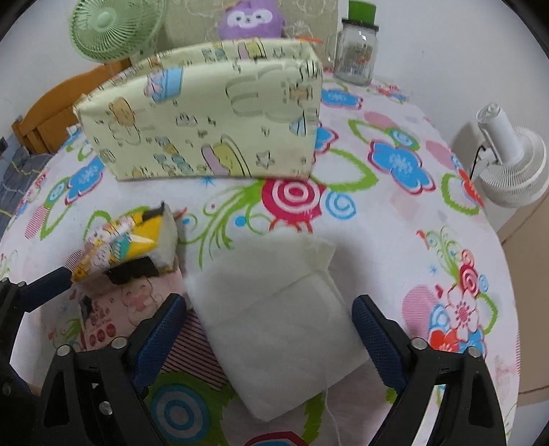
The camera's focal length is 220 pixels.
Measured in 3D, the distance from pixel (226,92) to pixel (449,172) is 260 mm.
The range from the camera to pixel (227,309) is 109 mm.
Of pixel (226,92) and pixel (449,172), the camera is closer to pixel (226,92).
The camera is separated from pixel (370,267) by 135 mm.
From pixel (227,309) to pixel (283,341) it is 34 mm.
